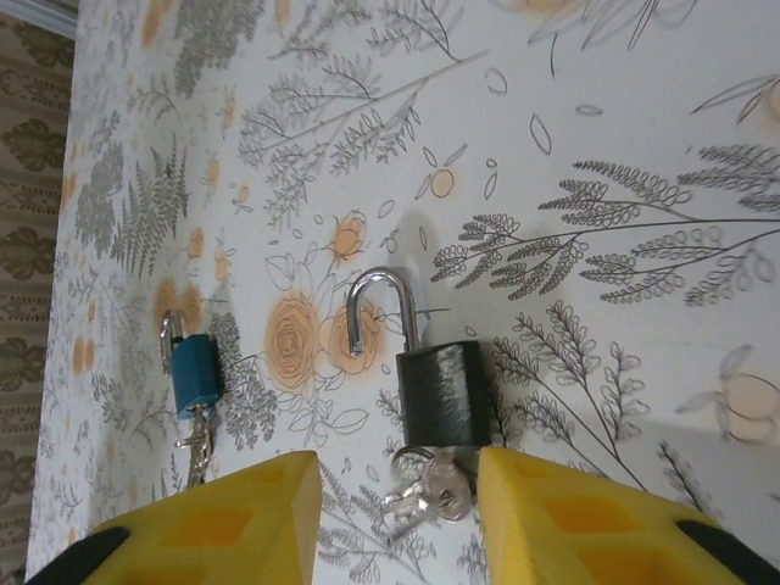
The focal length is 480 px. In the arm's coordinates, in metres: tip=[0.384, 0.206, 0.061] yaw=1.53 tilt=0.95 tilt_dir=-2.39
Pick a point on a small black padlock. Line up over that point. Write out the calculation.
Small black padlock: pixel (443, 380)
Going straight down, the gripper lands at: (526, 445)
Error right in the picture ≈ -0.016 m
Error up in the picture ≈ 0.017 m
Picture right, in the arm's axes = (cos(yaw), sin(yaw)) = (cos(1.53), sin(1.53)) = (0.041, 0.999)
Picture up, in the arm's axes = (-sin(yaw), cos(yaw)) = (-0.999, 0.041)
Move = error right * picture right + error up * picture up = -0.016 * (0.041, 0.999) + 0.017 * (-0.999, 0.041) = (-0.018, -0.015) m
Target = tip + move = (0.384, 0.206) + (-0.018, -0.015) = (0.366, 0.191) m
Length of the move = sqrt((-0.018)^2 + (-0.015)^2) = 0.023 m
Lined up before the move (within 0.02 m)? 0.023 >= 0.02, so no
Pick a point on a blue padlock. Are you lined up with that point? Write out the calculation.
Blue padlock: pixel (188, 356)
Going straight down, the gripper lands at: (526, 445)
Error right in the picture ≈ -0.182 m
Error up in the picture ≈ 0.031 m
Picture right, in the arm's axes = (cos(yaw), sin(yaw)) = (cos(1.53), sin(1.53)) = (0.041, 0.999)
Picture up, in the arm's axes = (-sin(yaw), cos(yaw)) = (-0.999, 0.041)
Move = error right * picture right + error up * picture up = -0.182 * (0.041, 0.999) + 0.031 * (-0.999, 0.041) = (-0.038, -0.181) m
Target = tip + move = (0.384, 0.206) + (-0.038, -0.181) = (0.346, 0.025) m
Length of the move = sqrt((-0.038)^2 + (-0.181)^2) = 0.185 m
Lined up (within 0.02 m)? 0.185 >= 0.02, so no
